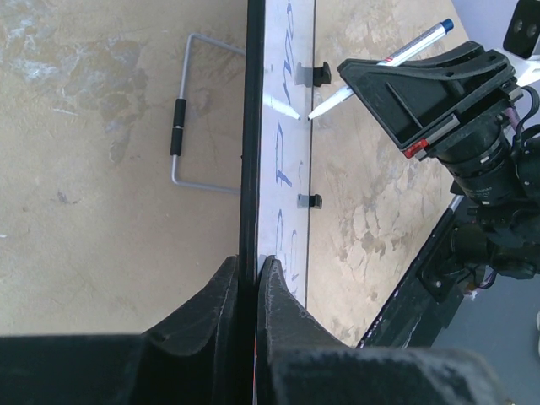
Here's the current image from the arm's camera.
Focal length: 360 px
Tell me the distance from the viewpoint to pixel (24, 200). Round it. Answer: 12 inches
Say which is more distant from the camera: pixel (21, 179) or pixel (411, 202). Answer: pixel (411, 202)
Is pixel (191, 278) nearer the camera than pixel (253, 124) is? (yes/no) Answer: no
